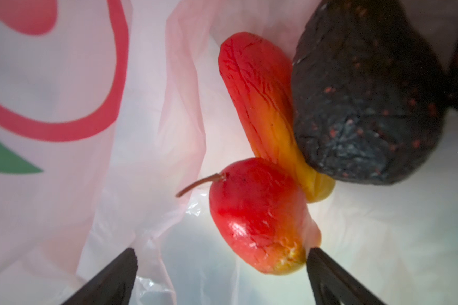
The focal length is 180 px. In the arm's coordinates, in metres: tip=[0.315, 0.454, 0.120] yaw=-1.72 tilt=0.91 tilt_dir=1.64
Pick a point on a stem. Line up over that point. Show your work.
Stem: pixel (215, 178)
Spot straight below the gripper: (229, 249)
Gap right in the image ≈ -0.026 m
Gap up in the image ≈ 0.025 m
Image right, in the arm's axes = (cos(yaw), sin(yaw)) = (cos(-1.72), sin(-1.72)) = (-0.149, -0.989)
Image up, in the arm's axes = (-sin(yaw), cos(yaw)) = (0.989, -0.149)
Move = gap right × image right + gap up × image up = -0.026 × (-0.149, -0.989) + 0.025 × (0.989, -0.149) = (0.029, 0.022) m
Target = tip + move = (0.315, 0.454) + (0.029, 0.022) = (0.344, 0.476) m
Distance to move = √(0.029² + 0.022²) = 0.036 m
Lined up before the move (within 0.02 m)? 0.036 ≥ 0.02, so no
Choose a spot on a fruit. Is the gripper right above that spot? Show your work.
Fruit: pixel (266, 225)
Spot straight below the gripper: (229, 249)
Gap right in the image ≈ 0.011 m
Gap up in the image ≈ 0.023 m
Image right, in the arm's axes = (cos(yaw), sin(yaw)) = (cos(-1.72), sin(-1.72)) = (-0.149, -0.989)
Image up, in the arm's axes = (-sin(yaw), cos(yaw)) = (0.989, -0.149)
Move = gap right × image right + gap up × image up = 0.011 × (-0.149, -0.989) + 0.023 × (0.989, -0.149) = (0.021, -0.014) m
Target = tip + move = (0.315, 0.454) + (0.021, -0.014) = (0.336, 0.440) m
Distance to move = √(0.021² + (-0.014)²) = 0.025 m
Lined up (within 0.02 m)? 0.025 ≥ 0.02, so no
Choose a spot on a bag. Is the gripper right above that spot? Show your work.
Bag: pixel (424, 224)
Spot straight below the gripper: (229, 249)
Gap right in the image ≈ 0.064 m
Gap up in the image ≈ 0.008 m
Image right, in the arm's axes = (cos(yaw), sin(yaw)) = (cos(-1.72), sin(-1.72)) = (-0.149, -0.989)
Image up, in the arm's axes = (-sin(yaw), cos(yaw)) = (0.989, -0.149)
Move = gap right × image right + gap up × image up = 0.064 × (-0.149, -0.989) + 0.008 × (0.989, -0.149) = (-0.002, -0.064) m
Target = tip + move = (0.315, 0.454) + (-0.002, -0.064) = (0.313, 0.390) m
Distance to move = √((-0.002)² + (-0.064)²) = 0.064 m
Lined up (within 0.02 m)? 0.064 ≥ 0.02, so no
